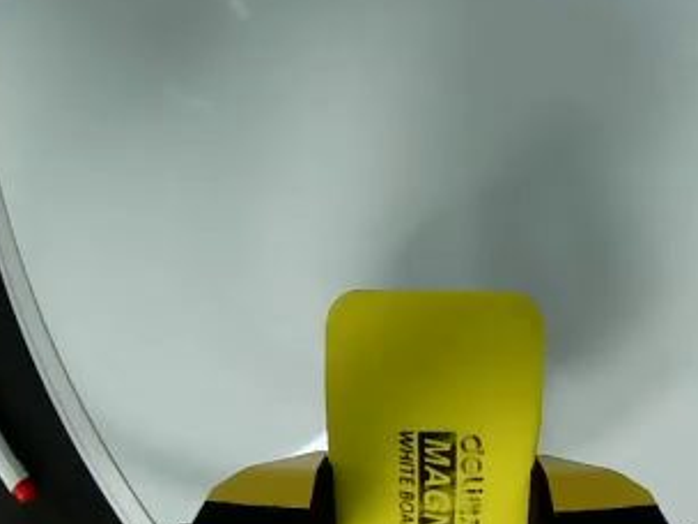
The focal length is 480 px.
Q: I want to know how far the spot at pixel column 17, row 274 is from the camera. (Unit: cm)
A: 20.0 cm.
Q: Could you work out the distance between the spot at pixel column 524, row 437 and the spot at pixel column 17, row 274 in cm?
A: 23.2 cm.
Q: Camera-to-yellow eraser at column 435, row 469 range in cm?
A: 9.2 cm.
